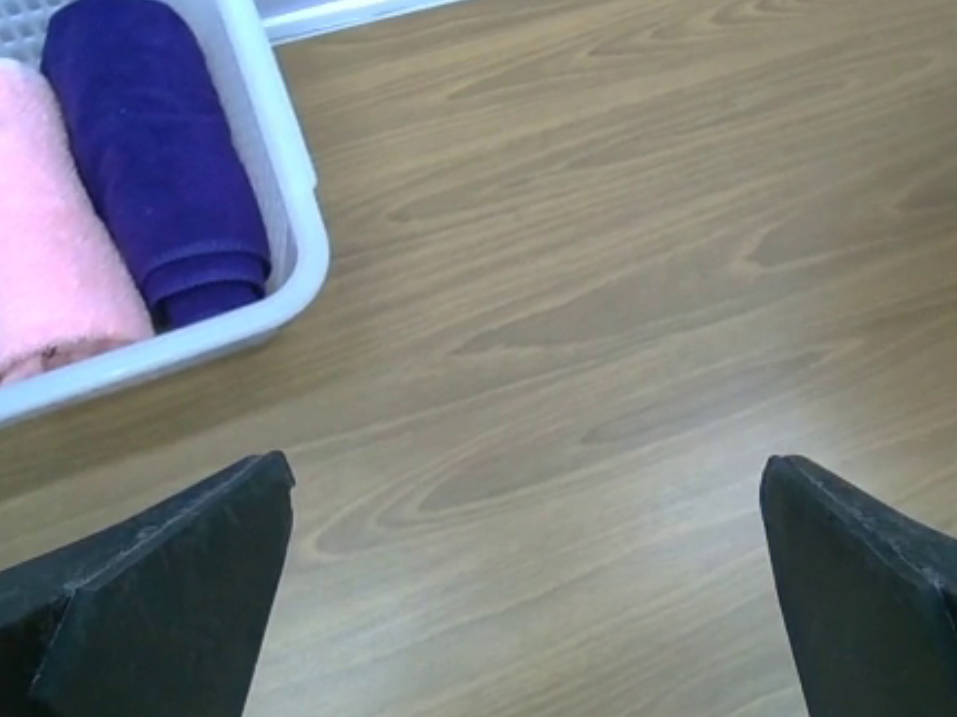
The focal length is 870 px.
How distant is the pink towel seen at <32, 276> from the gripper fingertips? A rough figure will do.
34cm

